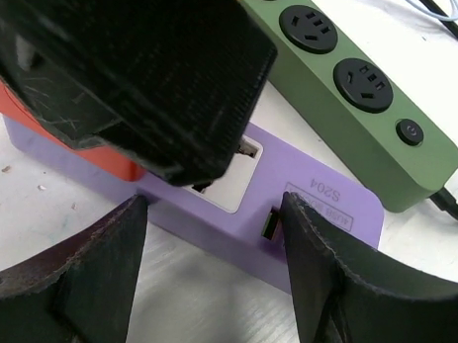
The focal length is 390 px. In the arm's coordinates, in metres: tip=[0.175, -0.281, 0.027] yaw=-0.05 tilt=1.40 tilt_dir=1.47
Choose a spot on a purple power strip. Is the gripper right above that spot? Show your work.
Purple power strip: at (230, 235)
Going straight down, the gripper lands at: (199, 227)
Error right in the picture ≈ 0.007 m
Error up in the picture ≈ -0.012 m
Picture right, in the arm's axes = (cos(yaw), sin(yaw)) = (cos(-0.05), sin(-0.05)) = (0.999, -0.050)
Picture up, in the arm's axes = (-sin(yaw), cos(yaw)) = (0.050, 0.999)
Move = error right * picture right + error up * picture up = 0.007 * (0.999, -0.050) + (-0.012) * (0.050, 0.999) = (0.006, -0.012) m
Target = tip + move = (0.175, -0.281) + (0.006, -0.012) = (0.181, -0.293) m
Length of the move = sqrt(0.006^2 + (-0.012)^2) = 0.013 m
Lined up (within 0.02 m)? 0.013 < 0.02, so yes
